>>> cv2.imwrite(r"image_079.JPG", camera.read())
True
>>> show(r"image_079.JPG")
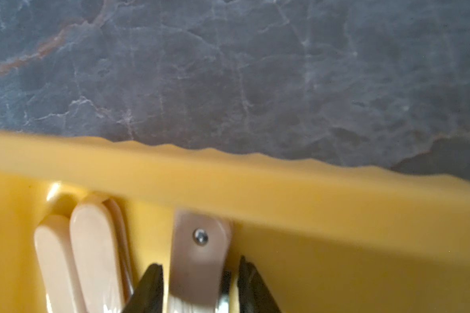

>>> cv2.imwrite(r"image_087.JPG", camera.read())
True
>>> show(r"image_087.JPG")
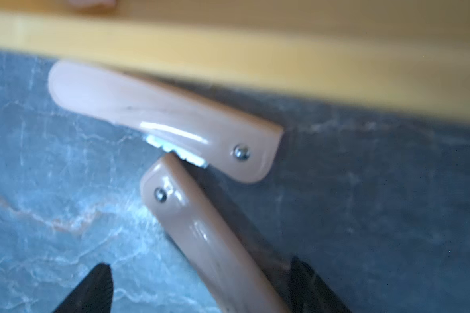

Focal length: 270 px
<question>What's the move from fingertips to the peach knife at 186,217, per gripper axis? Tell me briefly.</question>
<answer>It needs 0.4 centimeters to the left, 1.3 centimeters up and 1.6 centimeters forward.</answer>
